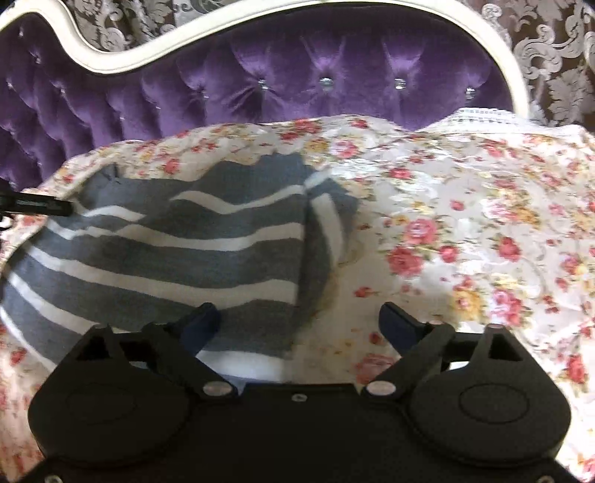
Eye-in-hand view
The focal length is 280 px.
Query: Can you tell me whether the purple tufted headboard seen at (298, 74) or the floral bedspread seen at (464, 230) is closer to the camera? Use a full sentence.
Result: Of the purple tufted headboard seen at (298, 74) and the floral bedspread seen at (464, 230), the lower depth value goes to the floral bedspread.
Query: From where the camera is, is point (389, 12) the more distant one compared to the grey-and-white striped garment seen at (179, 253)?
Result: Yep
Query: does point (170, 354) exceed 41 mm in distance from the camera
Result: Yep
